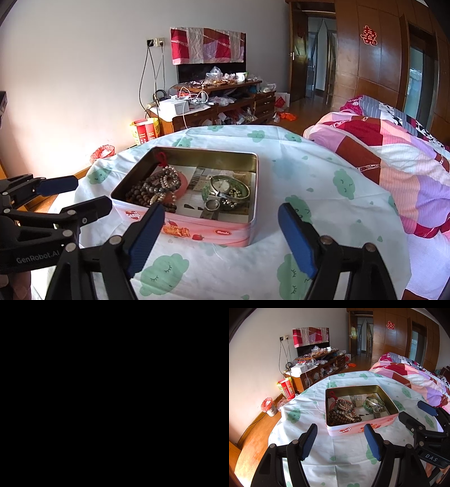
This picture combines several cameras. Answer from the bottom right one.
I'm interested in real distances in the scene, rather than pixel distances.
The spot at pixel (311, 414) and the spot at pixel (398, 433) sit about 26.6 cm from each other.
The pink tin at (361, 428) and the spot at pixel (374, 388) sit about 17.9 cm from each other.
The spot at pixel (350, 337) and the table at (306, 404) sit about 323.2 cm from each other.
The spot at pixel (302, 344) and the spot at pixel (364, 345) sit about 426.1 cm from each other.
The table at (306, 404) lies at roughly 27.6 cm from the camera.
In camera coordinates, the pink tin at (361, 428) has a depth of 19.2 cm.
